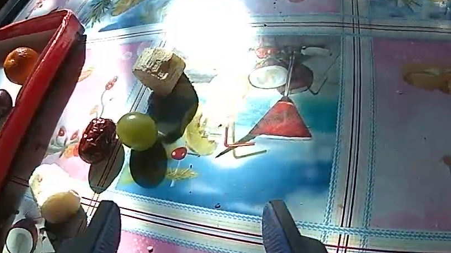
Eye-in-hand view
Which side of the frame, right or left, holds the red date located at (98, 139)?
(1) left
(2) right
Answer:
1
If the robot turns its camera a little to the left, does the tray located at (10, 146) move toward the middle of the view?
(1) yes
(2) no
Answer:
1
